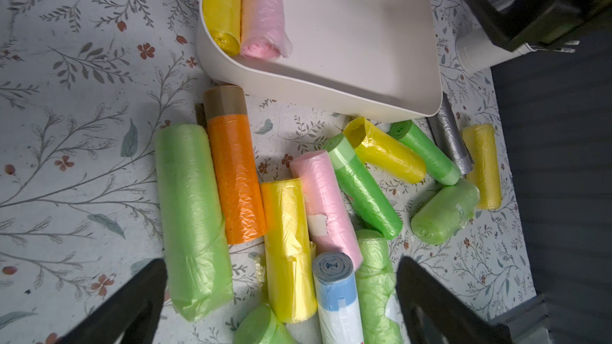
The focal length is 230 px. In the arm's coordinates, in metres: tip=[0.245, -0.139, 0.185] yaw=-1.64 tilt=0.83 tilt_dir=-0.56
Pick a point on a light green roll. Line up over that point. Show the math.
Light green roll: pixel (192, 219)
Going straight down, the gripper lands at: (213, 232)
Offset right in the image: about -0.019 m
Offset up in the image: about 0.012 m
Image right, in the arm's axes = (cos(yaw), sin(yaw)) = (cos(-1.64), sin(-1.64)) = (-0.069, -0.998)
Image up, in the arm's axes = (-sin(yaw), cos(yaw)) = (0.998, -0.069)
Move = offset right * image right + offset up * image up = -0.019 * (-0.069, -0.998) + 0.012 * (0.998, -0.069) = (0.013, 0.018) m
Target = tip + move = (0.245, -0.139) + (0.013, 0.018) = (0.258, -0.121) m
Length of the move = sqrt(0.013^2 + 0.018^2) = 0.022 m
Already lined up (within 0.02 m)? 0.022 >= 0.02, so no
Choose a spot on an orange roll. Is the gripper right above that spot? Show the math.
Orange roll: pixel (234, 174)
Going straight down, the gripper lands at: (213, 232)
Offset right in the image: about 0.019 m
Offset up in the image: about 0.048 m
Image right, in the arm's axes = (cos(yaw), sin(yaw)) = (cos(-1.64), sin(-1.64)) = (-0.069, -0.998)
Image up, in the arm's axes = (-sin(yaw), cos(yaw)) = (0.998, -0.069)
Move = offset right * image right + offset up * image up = 0.019 * (-0.069, -0.998) + 0.048 * (0.998, -0.069) = (0.047, -0.022) m
Target = tip + move = (0.245, -0.139) + (0.047, -0.022) = (0.292, -0.161) m
Length of the move = sqrt(0.047^2 + (-0.022)^2) = 0.052 m
Lined up (within 0.02 m)? 0.052 >= 0.02, so no
